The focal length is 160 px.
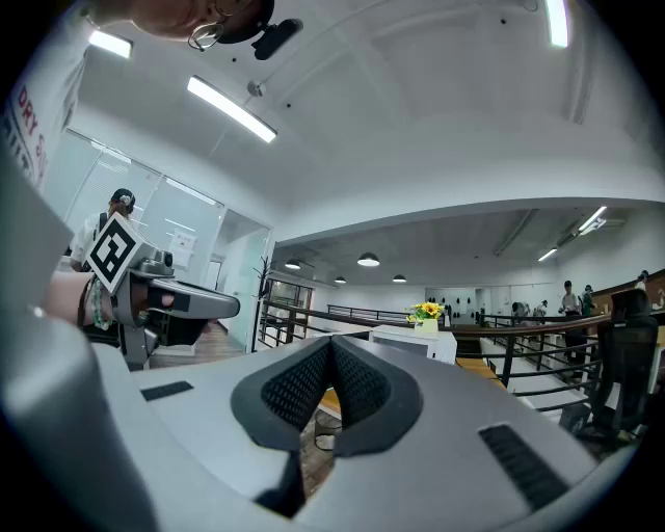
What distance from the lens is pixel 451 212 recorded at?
1301 mm

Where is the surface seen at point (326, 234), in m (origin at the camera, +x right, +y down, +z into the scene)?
(-0.103, -0.412, 2.218)

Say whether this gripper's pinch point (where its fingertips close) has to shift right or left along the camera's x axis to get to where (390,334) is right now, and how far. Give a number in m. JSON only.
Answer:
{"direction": "right", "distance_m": 0.268}

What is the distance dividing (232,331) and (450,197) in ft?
12.644

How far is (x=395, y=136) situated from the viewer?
1842 mm

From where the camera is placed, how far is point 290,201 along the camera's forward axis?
3.036 m

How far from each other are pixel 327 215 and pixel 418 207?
122.0 centimetres

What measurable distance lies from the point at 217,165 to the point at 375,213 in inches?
100.57

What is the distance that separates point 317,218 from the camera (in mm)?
2318

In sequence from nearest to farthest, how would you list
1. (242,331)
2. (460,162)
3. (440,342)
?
(440,342) → (460,162) → (242,331)

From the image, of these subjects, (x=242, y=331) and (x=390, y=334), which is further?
(x=242, y=331)

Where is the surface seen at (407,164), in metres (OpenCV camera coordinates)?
(0.901, -1.203, 1.634)

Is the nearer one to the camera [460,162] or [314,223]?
[460,162]

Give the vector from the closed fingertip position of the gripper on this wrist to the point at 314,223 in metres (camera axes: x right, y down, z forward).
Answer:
(-0.290, -0.645, 2.212)

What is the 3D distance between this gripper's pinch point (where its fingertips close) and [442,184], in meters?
1.865

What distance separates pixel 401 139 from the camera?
1.769m

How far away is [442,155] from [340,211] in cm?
145.5

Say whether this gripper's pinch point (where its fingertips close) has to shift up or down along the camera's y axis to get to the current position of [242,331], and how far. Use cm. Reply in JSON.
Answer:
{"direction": "down", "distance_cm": 111.0}

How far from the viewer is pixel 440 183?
4.416 feet

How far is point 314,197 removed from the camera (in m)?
2.553

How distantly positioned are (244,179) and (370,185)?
211.0 cm

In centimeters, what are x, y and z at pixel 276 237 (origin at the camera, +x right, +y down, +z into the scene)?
(-105.2, -47.4, 278.2)

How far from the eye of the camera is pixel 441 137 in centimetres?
141.9

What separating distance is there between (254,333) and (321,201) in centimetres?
233.7

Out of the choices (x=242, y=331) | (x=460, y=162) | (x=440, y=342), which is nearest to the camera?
(x=440, y=342)

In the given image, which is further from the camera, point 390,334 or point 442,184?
point 442,184

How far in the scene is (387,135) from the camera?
1907 millimetres
